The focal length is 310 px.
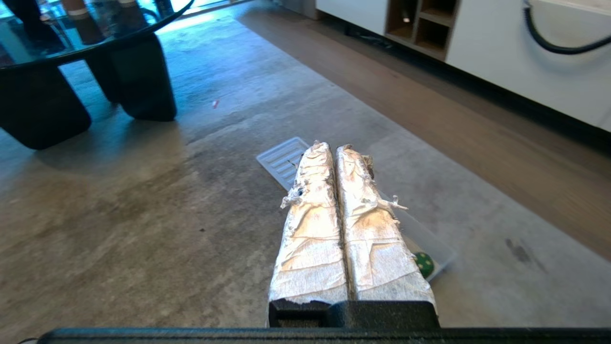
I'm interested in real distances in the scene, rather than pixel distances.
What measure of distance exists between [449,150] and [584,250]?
0.461 m

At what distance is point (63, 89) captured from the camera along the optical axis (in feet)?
3.747

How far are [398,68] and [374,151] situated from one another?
0.681 meters

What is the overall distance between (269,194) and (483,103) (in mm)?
991

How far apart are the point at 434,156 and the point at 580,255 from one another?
469 mm

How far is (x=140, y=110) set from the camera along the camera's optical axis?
50.09 inches

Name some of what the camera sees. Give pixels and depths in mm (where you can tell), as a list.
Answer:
- box (441,249): 750 mm
- green die (423,263)

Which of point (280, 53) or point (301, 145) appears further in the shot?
point (280, 53)

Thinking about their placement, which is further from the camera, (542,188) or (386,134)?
(386,134)

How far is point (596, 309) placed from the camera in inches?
26.96

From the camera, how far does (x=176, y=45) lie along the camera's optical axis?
1863mm

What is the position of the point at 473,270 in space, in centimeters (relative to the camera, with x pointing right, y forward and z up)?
(42.3, 76.1, -24.2)

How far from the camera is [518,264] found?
76.6cm

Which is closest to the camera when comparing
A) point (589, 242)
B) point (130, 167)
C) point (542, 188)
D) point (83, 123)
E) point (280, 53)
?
point (589, 242)

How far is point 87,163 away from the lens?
3.698 ft

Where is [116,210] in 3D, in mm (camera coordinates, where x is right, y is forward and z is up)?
(-593, 959, -117)

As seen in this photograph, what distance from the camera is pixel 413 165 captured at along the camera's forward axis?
1.034 m

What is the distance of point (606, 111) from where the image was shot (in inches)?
36.56
